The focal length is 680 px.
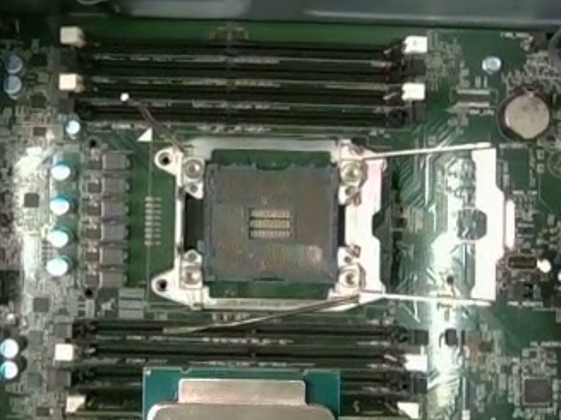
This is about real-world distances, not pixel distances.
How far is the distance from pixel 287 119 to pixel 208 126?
0.035m

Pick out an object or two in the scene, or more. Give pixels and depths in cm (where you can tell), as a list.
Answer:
- coin battery (527, 114): 31.6 cm
- socket (263, 220): 30.3 cm
- motherboard (465, 297)

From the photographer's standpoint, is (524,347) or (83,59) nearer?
(83,59)

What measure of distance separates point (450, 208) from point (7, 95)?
0.205 meters

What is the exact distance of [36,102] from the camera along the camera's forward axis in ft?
0.968

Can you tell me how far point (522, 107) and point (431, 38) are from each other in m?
0.051

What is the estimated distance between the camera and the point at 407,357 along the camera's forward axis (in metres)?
0.294

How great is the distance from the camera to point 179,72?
303mm

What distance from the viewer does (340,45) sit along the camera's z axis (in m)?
0.310

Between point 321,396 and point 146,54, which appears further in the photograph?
point 146,54

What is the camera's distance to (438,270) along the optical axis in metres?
0.313

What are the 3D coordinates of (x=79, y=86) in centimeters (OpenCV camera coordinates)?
(-8.6, -5.3, 28.5)

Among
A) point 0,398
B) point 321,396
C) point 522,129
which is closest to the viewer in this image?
point 321,396

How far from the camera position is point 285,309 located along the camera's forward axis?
0.303m

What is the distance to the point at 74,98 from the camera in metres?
0.285

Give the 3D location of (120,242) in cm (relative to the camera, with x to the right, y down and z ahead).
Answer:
(-7.0, 1.4, 29.3)

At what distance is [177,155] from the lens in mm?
300
